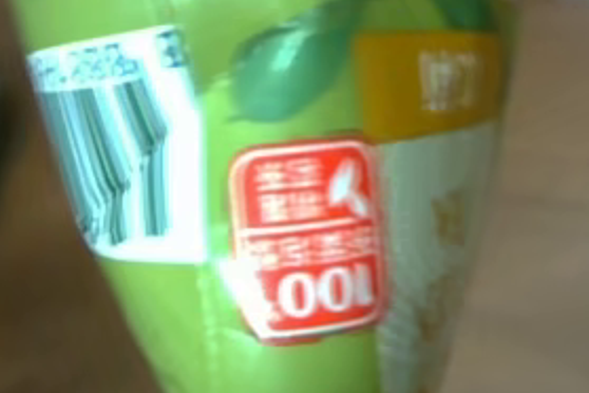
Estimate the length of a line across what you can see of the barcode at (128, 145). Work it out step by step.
True size ≈ 2.0 cm
Endpoints: (102, 40), (157, 260)
Size in the image = √((157 − 102)² + (260 − 40)²) = 227 px
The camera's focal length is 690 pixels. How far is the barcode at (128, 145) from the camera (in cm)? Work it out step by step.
Distance = focal length × true size ÷ size in the image = 690 × 2.0 ÷ 227 = 6.1 cm
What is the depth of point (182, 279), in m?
0.062
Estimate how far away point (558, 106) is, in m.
0.393
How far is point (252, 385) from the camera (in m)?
0.062
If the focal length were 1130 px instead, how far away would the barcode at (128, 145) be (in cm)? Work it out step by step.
Distance = focal length × true size ÷ size in the image = 1130 × 2.0 ÷ 227 = 10.0 cm
